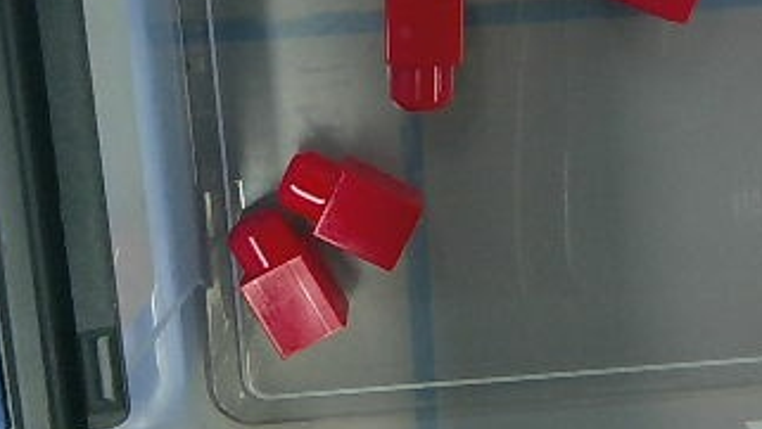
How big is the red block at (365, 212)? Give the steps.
Actual size ≈ 5.7 cm
Endpoints: (285, 172), (412, 236)
Size in pixels = √((412 − 285)² + (236 − 172)²) = 142 px
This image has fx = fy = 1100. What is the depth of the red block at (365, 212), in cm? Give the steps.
Depth = focal length × actual size ÷ size in pixels = 1100 × 5.7 ÷ 142 = 44.2 cm
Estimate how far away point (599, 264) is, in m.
0.482
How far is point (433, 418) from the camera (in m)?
0.494
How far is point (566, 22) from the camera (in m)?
0.464
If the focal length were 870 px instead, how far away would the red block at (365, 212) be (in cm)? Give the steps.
Depth = focal length × actual size ÷ size in pixels = 870 × 5.7 ÷ 142 = 34.9 cm
